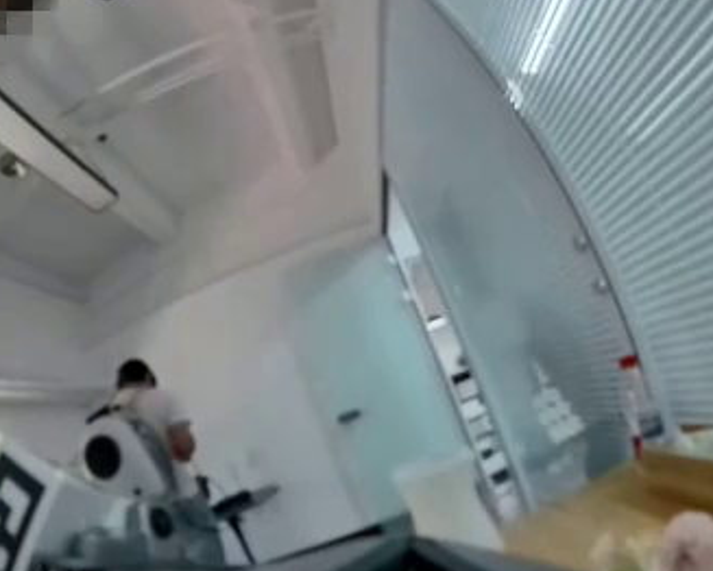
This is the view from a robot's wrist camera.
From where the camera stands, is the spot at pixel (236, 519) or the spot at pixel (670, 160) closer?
The spot at pixel (670, 160).
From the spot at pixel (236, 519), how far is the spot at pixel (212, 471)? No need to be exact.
About 2 ft.
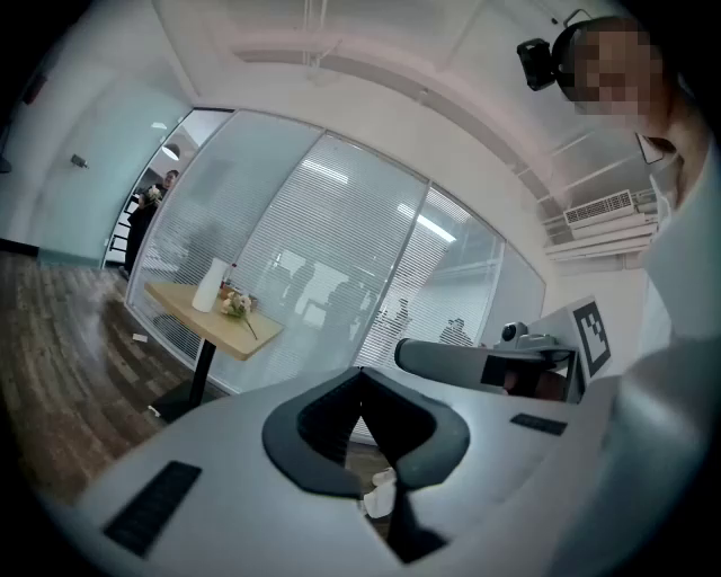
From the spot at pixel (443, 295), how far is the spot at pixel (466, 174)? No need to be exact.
About 4 ft.
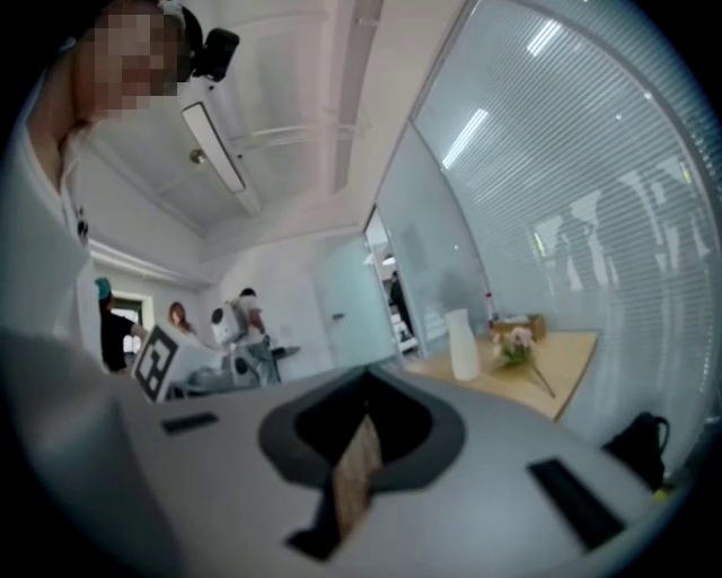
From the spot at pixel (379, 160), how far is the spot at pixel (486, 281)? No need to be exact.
About 5 ft.
